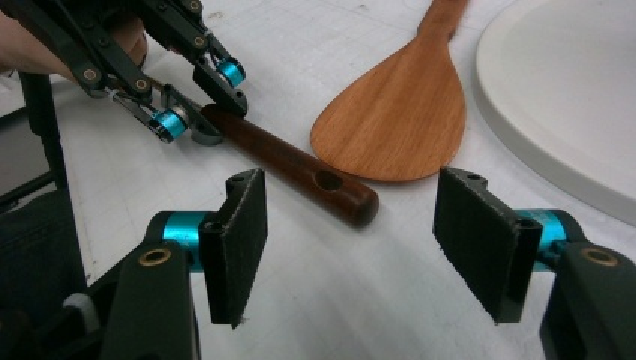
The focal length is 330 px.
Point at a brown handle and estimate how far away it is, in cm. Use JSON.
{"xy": [341, 194], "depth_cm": 13.8}
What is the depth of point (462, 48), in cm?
20.9
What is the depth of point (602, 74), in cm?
15.6
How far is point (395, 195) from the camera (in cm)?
15.0
